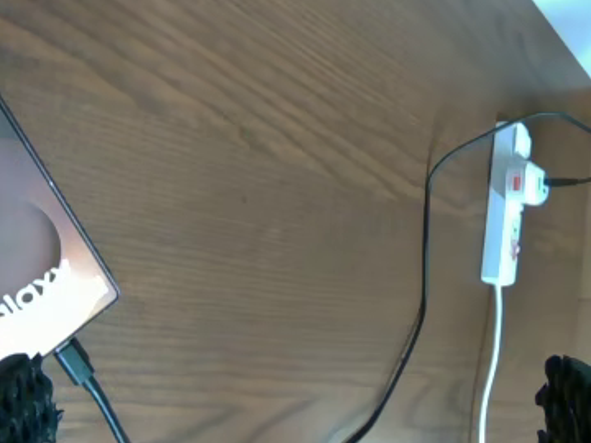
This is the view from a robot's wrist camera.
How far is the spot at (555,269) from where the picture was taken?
866mm
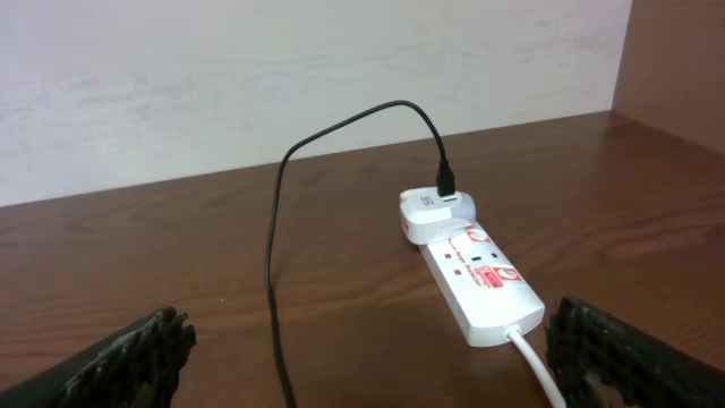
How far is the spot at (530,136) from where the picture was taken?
604mm
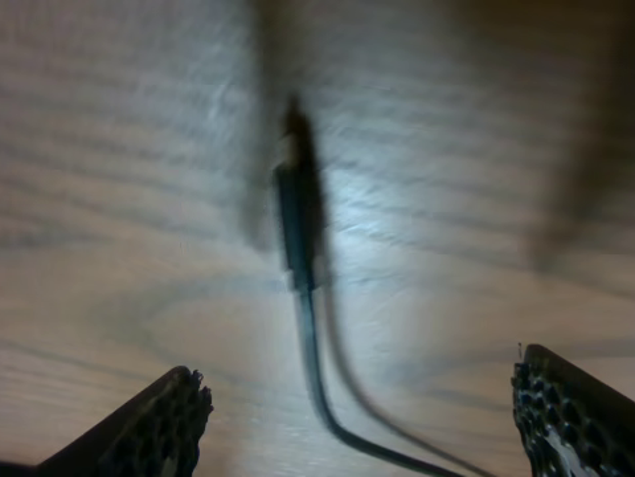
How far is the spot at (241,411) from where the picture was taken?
170mm
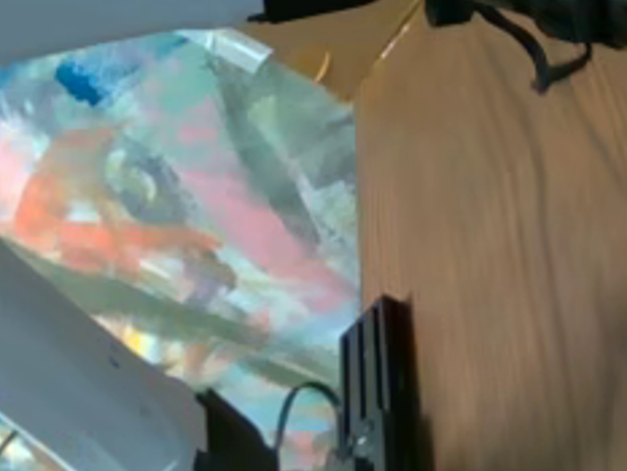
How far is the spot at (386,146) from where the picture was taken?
821mm
